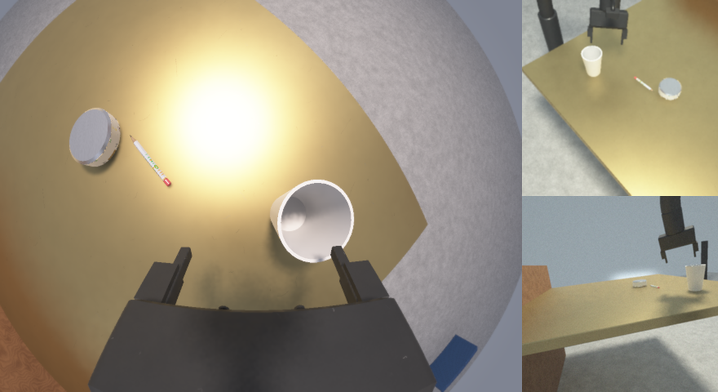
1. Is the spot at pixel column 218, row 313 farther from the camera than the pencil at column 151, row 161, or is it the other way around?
Of the spot at pixel column 218, row 313 and the pencil at column 151, row 161, the one sitting further away is the pencil at column 151, row 161.
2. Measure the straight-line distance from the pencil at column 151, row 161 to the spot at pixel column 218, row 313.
The actual distance between the pencil at column 151, row 161 and the spot at pixel column 218, row 313 is close to 245 mm.
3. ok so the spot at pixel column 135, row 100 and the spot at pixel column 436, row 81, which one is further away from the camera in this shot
Between the spot at pixel column 436, row 81 and the spot at pixel column 135, row 100, the one that lies farther from the camera is the spot at pixel column 436, row 81.
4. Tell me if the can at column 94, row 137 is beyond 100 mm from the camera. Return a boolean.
True
